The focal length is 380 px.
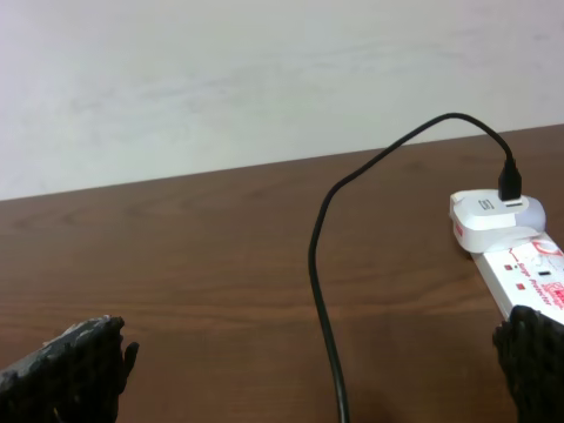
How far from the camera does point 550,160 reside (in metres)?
0.46

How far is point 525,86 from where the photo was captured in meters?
0.54

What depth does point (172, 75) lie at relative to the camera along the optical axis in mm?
594

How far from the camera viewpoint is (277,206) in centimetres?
51.6

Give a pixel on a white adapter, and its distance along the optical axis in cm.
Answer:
[497, 217], 30.2 cm

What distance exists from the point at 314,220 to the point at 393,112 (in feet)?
0.80

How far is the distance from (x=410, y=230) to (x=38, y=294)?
1.434ft

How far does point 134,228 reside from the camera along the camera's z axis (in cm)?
55.3

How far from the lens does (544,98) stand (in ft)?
1.79

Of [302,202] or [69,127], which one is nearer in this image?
[302,202]

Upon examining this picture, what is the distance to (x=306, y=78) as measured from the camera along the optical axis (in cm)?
57.3

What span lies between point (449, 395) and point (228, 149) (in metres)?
0.50

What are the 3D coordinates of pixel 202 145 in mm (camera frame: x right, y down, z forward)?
(-132, -112, 648)

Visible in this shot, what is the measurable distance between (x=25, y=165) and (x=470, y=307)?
0.76 m

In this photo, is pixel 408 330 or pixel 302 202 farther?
pixel 302 202

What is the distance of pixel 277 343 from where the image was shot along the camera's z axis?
12.51 inches

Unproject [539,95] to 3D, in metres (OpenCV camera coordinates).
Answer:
(0.386, -0.173, 0.544)

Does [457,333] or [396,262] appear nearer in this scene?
[457,333]
